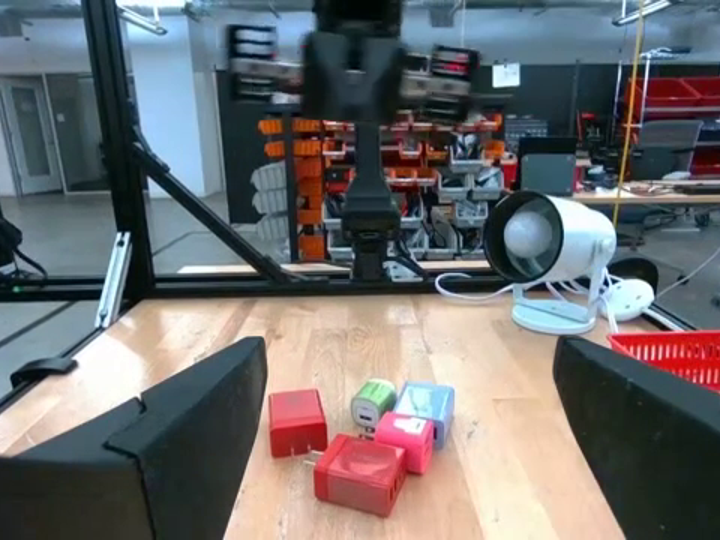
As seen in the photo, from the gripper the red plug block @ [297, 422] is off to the left.
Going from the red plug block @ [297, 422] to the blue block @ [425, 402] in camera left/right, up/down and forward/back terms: 10.3 centimetres to the right, 1.0 centimetres up and 2.1 centimetres forward.
